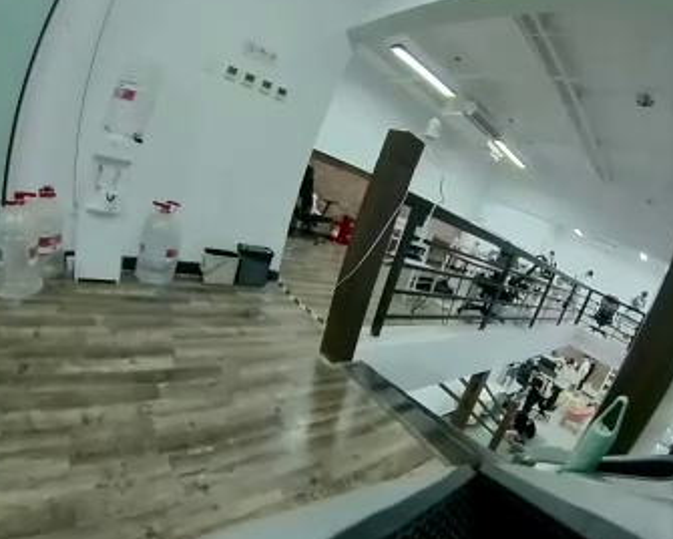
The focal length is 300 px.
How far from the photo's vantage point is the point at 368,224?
158.2cm

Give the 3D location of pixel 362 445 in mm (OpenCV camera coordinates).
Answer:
(62, 694, 1116)

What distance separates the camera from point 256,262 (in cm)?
254.4

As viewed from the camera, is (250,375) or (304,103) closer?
(250,375)

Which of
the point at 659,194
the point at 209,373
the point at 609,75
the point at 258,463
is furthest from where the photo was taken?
the point at 659,194

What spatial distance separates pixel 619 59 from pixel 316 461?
4.39m

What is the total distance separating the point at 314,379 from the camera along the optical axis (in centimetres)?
153.6

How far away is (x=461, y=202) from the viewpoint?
6.38 metres

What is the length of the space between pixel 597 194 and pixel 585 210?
15.95 inches

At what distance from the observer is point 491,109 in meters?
4.62

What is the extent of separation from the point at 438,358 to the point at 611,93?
3.99 m

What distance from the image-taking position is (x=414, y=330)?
221.9cm

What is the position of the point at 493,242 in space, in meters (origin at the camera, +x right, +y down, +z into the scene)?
(1.273, -0.263, 2.317)

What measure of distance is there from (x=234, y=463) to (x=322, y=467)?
29.9 centimetres

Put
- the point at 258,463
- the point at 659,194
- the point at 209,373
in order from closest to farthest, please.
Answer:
the point at 258,463
the point at 209,373
the point at 659,194

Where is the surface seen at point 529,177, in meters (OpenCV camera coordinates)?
(3.795, -2.078, 5.393)

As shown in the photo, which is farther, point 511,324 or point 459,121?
point 459,121

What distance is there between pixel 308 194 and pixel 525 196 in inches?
167.37

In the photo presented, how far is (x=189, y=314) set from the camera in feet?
6.21

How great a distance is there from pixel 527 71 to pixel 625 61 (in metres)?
1.39

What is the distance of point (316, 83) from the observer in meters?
2.40

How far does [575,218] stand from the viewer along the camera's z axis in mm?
4579
